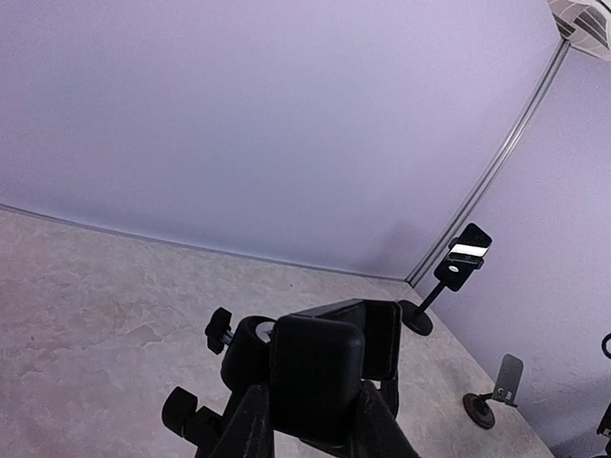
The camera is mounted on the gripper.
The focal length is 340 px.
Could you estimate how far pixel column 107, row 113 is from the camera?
396 millimeters
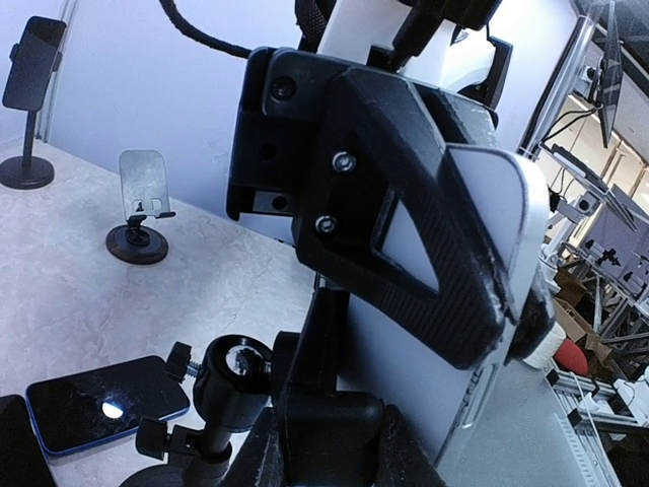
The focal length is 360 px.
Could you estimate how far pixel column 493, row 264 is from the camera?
61 millimeters
